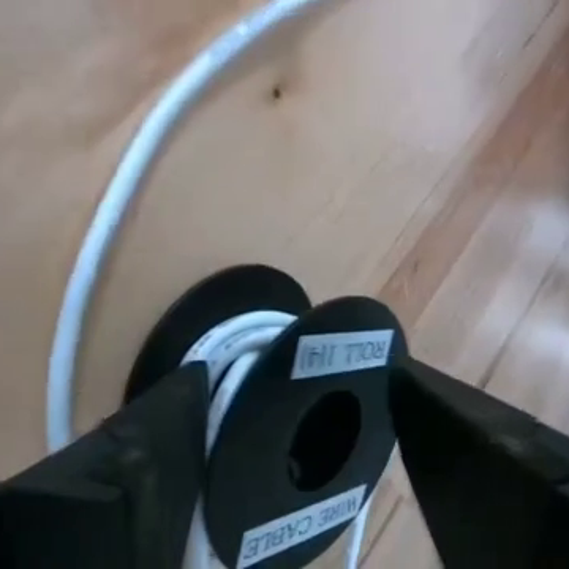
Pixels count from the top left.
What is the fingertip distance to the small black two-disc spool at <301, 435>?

Close to 0.7 inches.

